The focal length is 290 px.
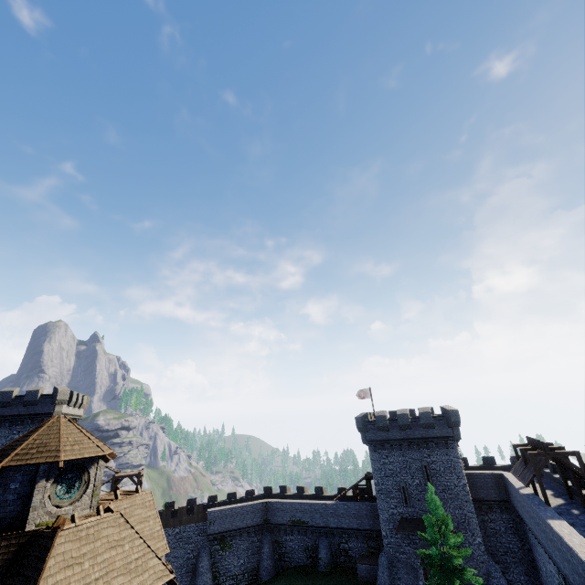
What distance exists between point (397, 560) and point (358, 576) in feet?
18.1

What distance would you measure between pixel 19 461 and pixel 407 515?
35.6 m

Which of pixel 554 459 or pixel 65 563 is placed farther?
pixel 554 459

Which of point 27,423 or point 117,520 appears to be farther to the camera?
point 27,423

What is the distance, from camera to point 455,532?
2992 cm

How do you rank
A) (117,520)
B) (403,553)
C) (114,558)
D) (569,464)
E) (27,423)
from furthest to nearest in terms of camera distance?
(27,423) → (403,553) → (569,464) → (117,520) → (114,558)

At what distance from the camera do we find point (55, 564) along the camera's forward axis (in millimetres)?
12172

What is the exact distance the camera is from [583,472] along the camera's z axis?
2045 cm

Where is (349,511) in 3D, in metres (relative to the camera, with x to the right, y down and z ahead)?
(7.31, 28.00, 37.41)

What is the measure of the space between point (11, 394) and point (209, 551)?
3151 centimetres

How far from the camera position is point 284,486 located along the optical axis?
45.9 m

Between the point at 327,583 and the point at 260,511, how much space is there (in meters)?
12.2

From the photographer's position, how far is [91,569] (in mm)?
12906

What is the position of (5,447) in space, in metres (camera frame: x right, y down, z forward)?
(-15.63, 8.43, 15.91)

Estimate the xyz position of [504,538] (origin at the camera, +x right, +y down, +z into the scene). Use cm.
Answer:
(2211, 2574, 3056)

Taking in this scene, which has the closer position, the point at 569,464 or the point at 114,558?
the point at 114,558

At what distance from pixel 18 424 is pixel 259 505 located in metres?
32.1

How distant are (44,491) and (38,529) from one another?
1.64 meters

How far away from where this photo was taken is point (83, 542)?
13.4 metres

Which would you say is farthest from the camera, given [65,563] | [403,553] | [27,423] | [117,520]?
[27,423]

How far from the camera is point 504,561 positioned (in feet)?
98.5

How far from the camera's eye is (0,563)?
12500 millimetres

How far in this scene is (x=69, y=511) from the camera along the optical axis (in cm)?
1532
